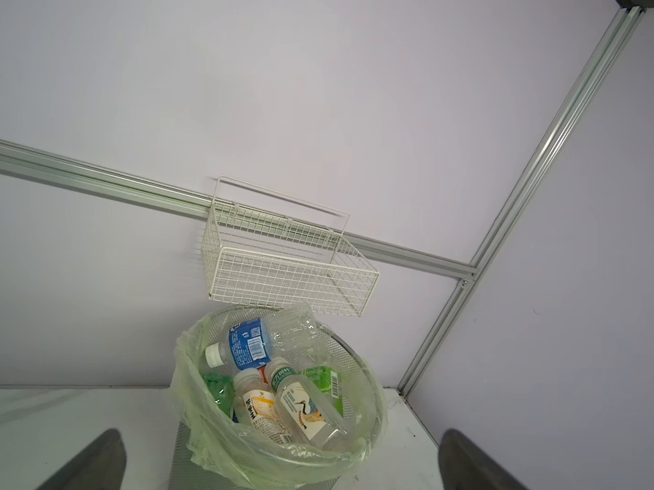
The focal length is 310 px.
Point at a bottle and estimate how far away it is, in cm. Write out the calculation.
Pixel: (309, 412)
Edges: (288, 425), (321, 392)
Apparent span = √((321 - 288)² + (425 - 392)²) = 47 px
Real span ≈ 5.3 cm
Depth = focal length × real span / apparent span = 310 × 5.3 / 47 = 35.0 cm
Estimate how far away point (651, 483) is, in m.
0.52
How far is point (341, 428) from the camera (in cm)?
33.7
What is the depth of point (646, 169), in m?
0.57
